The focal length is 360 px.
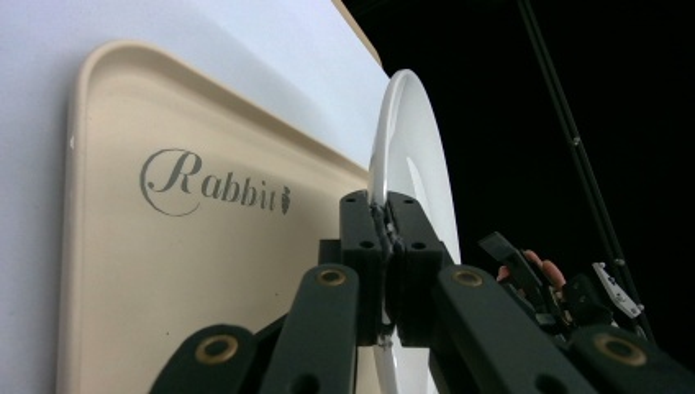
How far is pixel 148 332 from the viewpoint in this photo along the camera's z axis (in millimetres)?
124

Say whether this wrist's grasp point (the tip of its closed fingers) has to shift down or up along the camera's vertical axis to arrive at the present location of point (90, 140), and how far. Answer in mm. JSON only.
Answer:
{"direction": "up", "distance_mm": 27}

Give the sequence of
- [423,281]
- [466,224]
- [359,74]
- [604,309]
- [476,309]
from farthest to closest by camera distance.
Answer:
1. [466,224]
2. [359,74]
3. [604,309]
4. [423,281]
5. [476,309]

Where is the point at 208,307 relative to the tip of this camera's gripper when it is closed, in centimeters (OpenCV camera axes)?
(-6.9, 4.0, 3.8)

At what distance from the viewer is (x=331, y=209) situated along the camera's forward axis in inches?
11.35

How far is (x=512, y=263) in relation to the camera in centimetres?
39.6

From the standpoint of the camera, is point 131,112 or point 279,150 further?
point 279,150

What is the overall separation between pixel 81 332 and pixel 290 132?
16.1 centimetres

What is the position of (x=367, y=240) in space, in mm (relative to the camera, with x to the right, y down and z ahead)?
(5, 11, 88)

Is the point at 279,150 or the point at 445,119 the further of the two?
the point at 445,119

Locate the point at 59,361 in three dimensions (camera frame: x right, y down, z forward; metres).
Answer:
(-0.079, 0.045, 0.096)

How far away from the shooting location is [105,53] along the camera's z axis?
125 mm

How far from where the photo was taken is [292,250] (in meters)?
0.22

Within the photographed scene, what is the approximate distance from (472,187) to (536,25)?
59.2 cm

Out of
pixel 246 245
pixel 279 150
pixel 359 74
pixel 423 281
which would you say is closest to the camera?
pixel 423 281

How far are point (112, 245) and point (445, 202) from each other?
211 mm

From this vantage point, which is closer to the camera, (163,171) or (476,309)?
(476,309)

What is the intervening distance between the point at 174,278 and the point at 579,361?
0.440ft

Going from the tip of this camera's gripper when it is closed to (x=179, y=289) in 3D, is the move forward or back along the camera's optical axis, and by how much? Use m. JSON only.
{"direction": "forward", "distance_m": 0.027}

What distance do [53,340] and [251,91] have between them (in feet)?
0.55

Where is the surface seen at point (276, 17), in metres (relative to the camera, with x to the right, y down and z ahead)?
(-0.057, -0.144, 0.284)

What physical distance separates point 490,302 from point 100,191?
0.413ft

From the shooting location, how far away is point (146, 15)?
16.2 centimetres

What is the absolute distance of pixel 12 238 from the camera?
98 millimetres

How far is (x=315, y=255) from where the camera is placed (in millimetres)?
245

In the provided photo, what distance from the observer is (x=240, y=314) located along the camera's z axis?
0.17 m

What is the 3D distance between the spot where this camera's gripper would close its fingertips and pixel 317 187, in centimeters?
16.2
